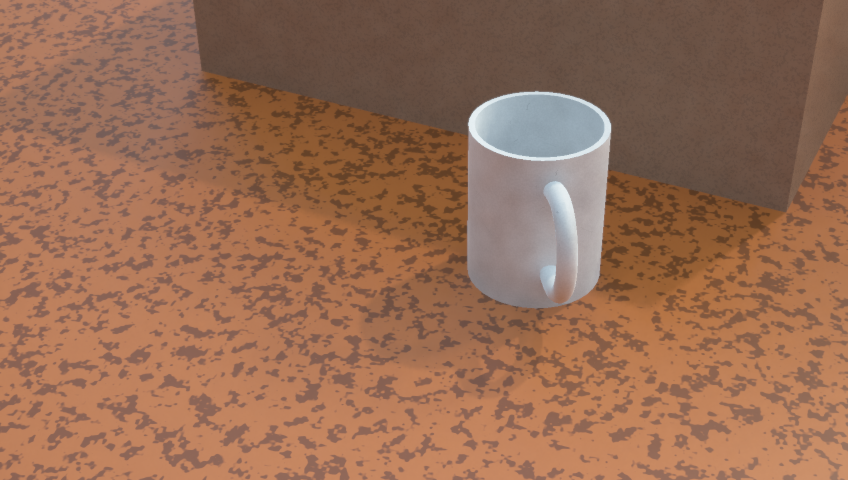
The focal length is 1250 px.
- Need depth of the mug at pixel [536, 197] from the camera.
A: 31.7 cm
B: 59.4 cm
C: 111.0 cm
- B
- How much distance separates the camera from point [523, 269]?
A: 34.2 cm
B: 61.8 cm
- B
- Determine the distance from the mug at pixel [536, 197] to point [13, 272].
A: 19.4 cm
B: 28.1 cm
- B
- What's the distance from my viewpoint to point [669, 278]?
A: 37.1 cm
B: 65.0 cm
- B
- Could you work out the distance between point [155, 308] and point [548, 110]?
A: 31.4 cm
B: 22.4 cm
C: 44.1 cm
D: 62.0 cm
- B
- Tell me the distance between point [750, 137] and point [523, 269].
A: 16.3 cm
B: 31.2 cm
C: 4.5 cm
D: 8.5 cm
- A
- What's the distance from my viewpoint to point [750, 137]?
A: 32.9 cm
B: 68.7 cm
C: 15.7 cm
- B
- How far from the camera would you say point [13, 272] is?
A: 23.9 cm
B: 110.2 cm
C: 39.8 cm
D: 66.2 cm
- D
